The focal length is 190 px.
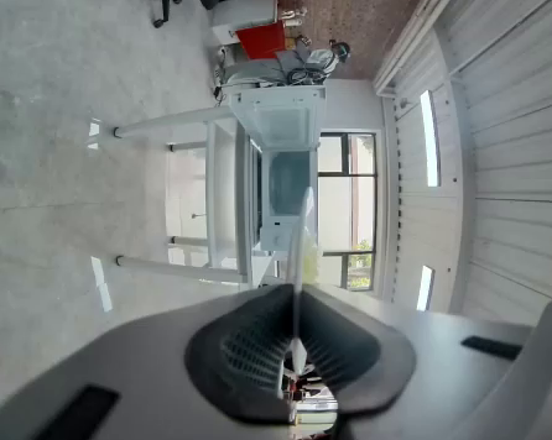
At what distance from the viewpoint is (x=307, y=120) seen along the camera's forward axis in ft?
1.466

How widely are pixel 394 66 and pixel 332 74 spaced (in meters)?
1.213

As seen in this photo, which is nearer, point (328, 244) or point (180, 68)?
point (180, 68)

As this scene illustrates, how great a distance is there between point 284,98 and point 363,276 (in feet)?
12.962

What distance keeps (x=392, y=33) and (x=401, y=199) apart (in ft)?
8.840

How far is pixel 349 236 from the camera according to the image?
349.7cm

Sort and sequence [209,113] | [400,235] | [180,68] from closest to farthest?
[209,113], [180,68], [400,235]

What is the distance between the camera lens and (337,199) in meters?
3.419

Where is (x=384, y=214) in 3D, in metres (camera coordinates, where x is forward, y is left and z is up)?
(3.134, -2.000, 0.064)

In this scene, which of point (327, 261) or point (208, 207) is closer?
point (208, 207)

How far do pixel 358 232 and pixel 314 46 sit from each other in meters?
3.385

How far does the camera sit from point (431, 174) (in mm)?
1585

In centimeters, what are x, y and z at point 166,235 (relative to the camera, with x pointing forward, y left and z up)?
(121.1, 75.1, -12.0)

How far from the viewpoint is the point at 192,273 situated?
728 millimetres

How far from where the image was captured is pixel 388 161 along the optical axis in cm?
287.5

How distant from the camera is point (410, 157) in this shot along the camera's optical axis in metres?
2.455

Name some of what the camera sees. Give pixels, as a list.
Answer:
- plate (301,240)

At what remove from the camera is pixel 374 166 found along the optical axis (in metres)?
3.190
